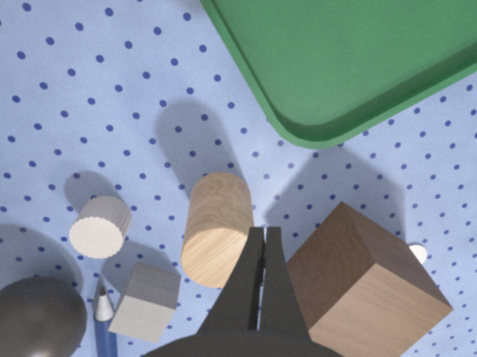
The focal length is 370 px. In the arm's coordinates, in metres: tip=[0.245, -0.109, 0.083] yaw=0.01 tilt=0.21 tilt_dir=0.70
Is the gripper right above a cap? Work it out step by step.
Cap: pixel (101, 227)
Spot straight below the gripper: (250, 142)
Offset right in the picture ≈ -0.084 m
Offset up in the picture ≈ -0.033 m
Picture right, in the arm's axes = (cos(yaw), sin(yaw)) = (cos(0.01), sin(0.01)) = (1.000, 0.010)
Picture up, in the arm's axes = (-sin(yaw), cos(yaw)) = (-0.010, 1.000)
Move = offset right × picture right + offset up × picture up = -0.084 × (1.000, 0.010) + (-0.033) × (-0.010, 1.000) = (-0.084, -0.034) m
Target = tip + move = (0.245, -0.109) + (-0.084, -0.034) = (0.161, -0.143) m
Length of the move = √((-0.084)² + (-0.034)²) = 0.091 m
Lined up (within 0.02 m)? 0.091 ≥ 0.02, so no
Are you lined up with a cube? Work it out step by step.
Cube: pixel (363, 289)
Spot straight below the gripper: (250, 142)
Offset right in the picture ≈ 0.051 m
Offset up in the picture ≈ -0.061 m
Picture right, in the arm's axes = (cos(yaw), sin(yaw)) = (cos(0.01), sin(0.01)) = (1.000, 0.010)
Picture up, in the arm's axes = (-sin(yaw), cos(yaw)) = (-0.010, 1.000)
Move = offset right × picture right + offset up × picture up = 0.051 × (1.000, 0.010) + (-0.061) × (-0.010, 1.000) = (0.052, -0.060) m
Target = tip + move = (0.245, -0.109) + (0.052, -0.060) = (0.297, -0.169) m
Length of the move = √(0.052² + (-0.060)²) = 0.079 m
Lined up (within 0.02 m)? 0.079 ≥ 0.02, so no
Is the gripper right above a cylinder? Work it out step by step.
Cylinder: pixel (216, 228)
Spot straight below the gripper: (250, 142)
Offset right in the picture ≈ -0.020 m
Offset up in the picture ≈ -0.017 m
Picture right, in the arm's axes = (cos(yaw), sin(yaw)) = (cos(0.01), sin(0.01)) = (1.000, 0.010)
Picture up, in the arm's axes = (-sin(yaw), cos(yaw)) = (-0.010, 1.000)
Move = offset right × picture right + offset up × picture up = -0.020 × (1.000, 0.010) + (-0.017) × (-0.010, 1.000) = (-0.020, -0.017) m
Target = tip + move = (0.245, -0.109) + (-0.020, -0.017) = (0.225, -0.126) m
Length of the move = √((-0.020)² + (-0.017)²) = 0.026 m
Lined up (within 0.02 m)? 0.026 ≥ 0.02, so no
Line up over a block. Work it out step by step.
Block: pixel (146, 303)
Spot straight below the gripper: (250, 142)
Offset right in the picture ≈ -0.068 m
Offset up in the picture ≈ -0.084 m
Picture right, in the arm's axes = (cos(yaw), sin(yaw)) = (cos(0.01), sin(0.01)) = (1.000, 0.010)
Picture up, in the arm's axes = (-sin(yaw), cos(yaw)) = (-0.010, 1.000)
Move = offset right × picture right + offset up × picture up = -0.068 × (1.000, 0.010) + (-0.084) × (-0.010, 1.000) = (-0.067, -0.085) m
Target = tip + move = (0.245, -0.109) + (-0.067, -0.085) = (0.178, -0.194) m
Length of the move = √((-0.067)² + (-0.085)²) = 0.108 m
Lined up before the move (within 0.02 m)? 0.108 ≥ 0.02, so no
